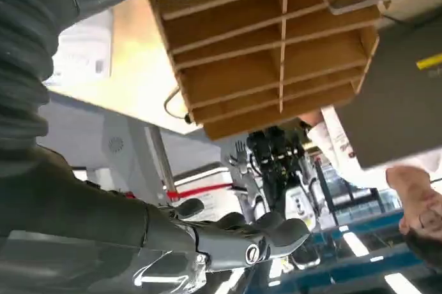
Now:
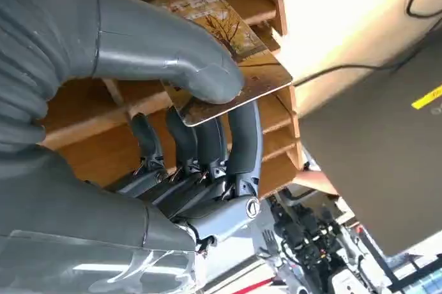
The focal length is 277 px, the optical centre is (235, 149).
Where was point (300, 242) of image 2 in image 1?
[267, 157]
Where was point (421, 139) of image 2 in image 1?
[413, 93]
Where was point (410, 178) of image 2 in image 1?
[395, 119]
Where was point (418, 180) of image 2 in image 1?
[401, 122]
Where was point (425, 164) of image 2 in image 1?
[409, 112]
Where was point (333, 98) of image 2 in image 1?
hidden
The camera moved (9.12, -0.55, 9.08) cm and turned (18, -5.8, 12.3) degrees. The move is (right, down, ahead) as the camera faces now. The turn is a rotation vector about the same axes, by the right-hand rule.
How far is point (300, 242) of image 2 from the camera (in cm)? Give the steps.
In image 1: (267, 157)
Lens distortion: small
Without the rotation = (267, 157) rotated by (-18, 5.8, -12.3) degrees = (309, 237)
Disparity in x = 309 − 300 = 9 px, too small to triangulate
Depth by eye ≈ 212.3 cm
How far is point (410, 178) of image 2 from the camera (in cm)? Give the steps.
In image 1: (395, 119)
Lens distortion: small
Without the rotation = (395, 119) rotated by (-18, 5.8, -12.3) degrees = (433, 168)
Disparity in x = 433 − 410 = 23 px
Pixels from centre = 433 − 235 = 198 px
Depth = (focal length × move right − pixels from centre × move ahead) / disparity = (277 × 9.12 − 198 × 9.08) / 23 = (2526.24 − 1797.84) / 23 = 728.4 / 23 = 31.7 cm
